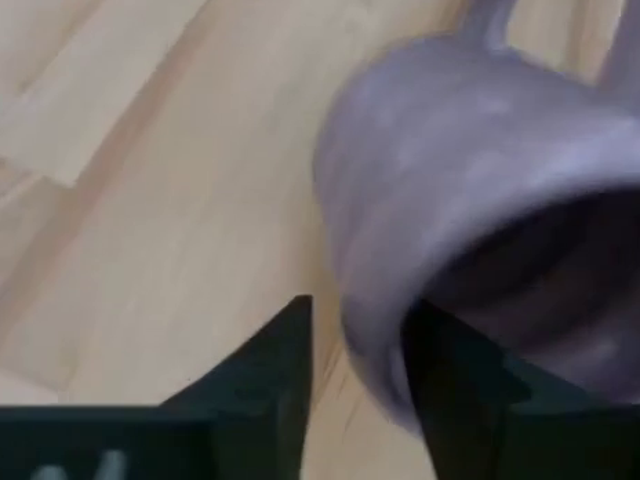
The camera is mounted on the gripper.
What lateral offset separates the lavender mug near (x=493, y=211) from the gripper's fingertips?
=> 2.0 centimetres to the right
